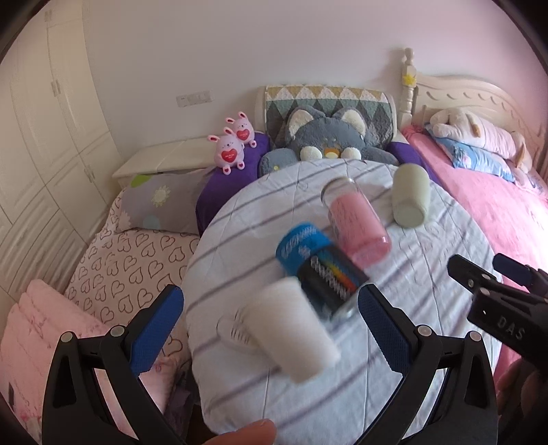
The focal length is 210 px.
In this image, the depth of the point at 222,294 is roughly 0.260 m.
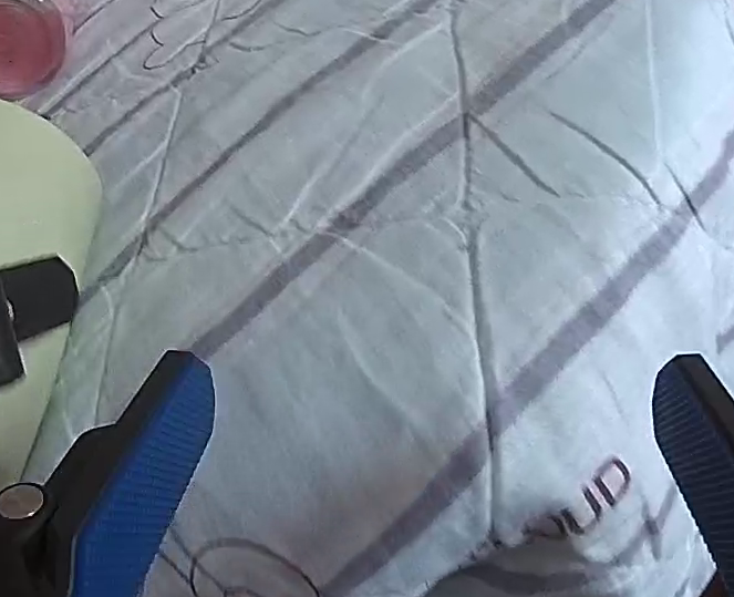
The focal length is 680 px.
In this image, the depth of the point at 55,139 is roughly 0.186 m.
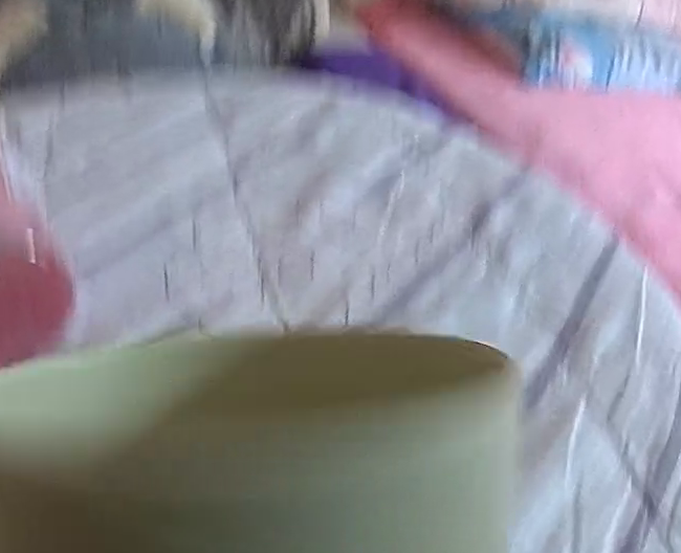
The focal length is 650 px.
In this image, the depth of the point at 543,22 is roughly 1.034 m.
